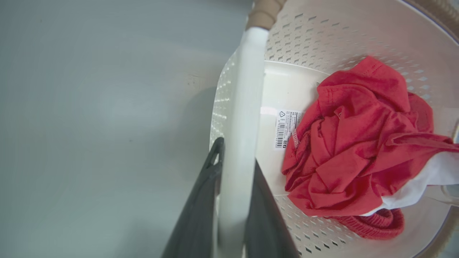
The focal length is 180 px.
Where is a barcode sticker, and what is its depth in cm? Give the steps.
Pixel: (289, 117)
Edges: (286, 146), (290, 110)
Size in pixels = √((290 - 286)² + (146 - 110)²) = 36 px
Actual size ≈ 5.1 cm
Distance = focal length · actual size / size in pixels = 180 · 5.1 / 36 = 25.5 cm
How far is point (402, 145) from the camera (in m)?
0.179
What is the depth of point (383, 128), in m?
0.188
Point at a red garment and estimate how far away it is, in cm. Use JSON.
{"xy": [364, 143], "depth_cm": 19.3}
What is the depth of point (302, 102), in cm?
24.2
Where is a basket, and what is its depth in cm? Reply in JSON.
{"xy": [317, 37], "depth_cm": 17.1}
